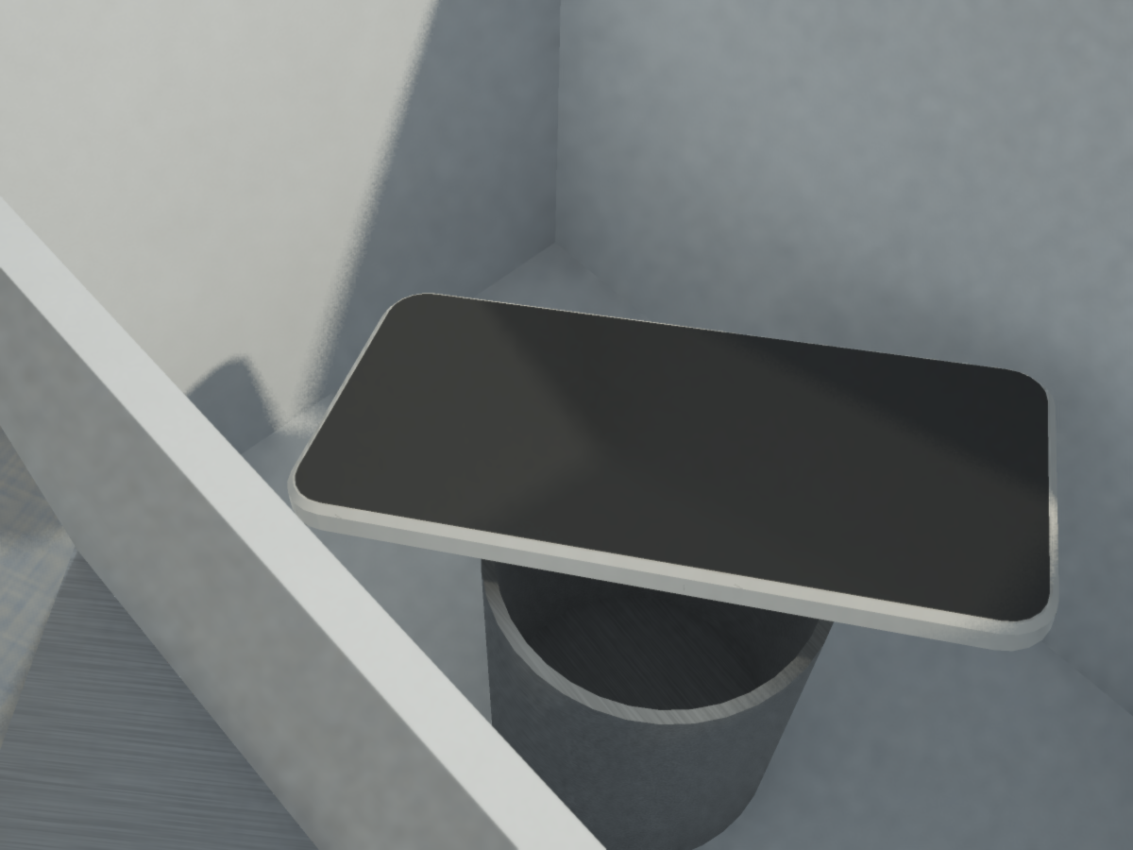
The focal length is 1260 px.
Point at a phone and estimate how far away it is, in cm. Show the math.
Pixel: (700, 466)
Edge pixels: (338, 391), (1057, 519)
Span in pixels = √((1057 − 338)² + (519 − 391)²) = 730 px
Actual span ≈ 15.9 cm
Distance = focal length × actual span / span in pixels = 1260 × 15.9 / 730 = 27.4 cm
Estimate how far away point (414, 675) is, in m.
0.132
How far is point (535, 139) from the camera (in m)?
0.408
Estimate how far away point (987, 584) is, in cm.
24.3
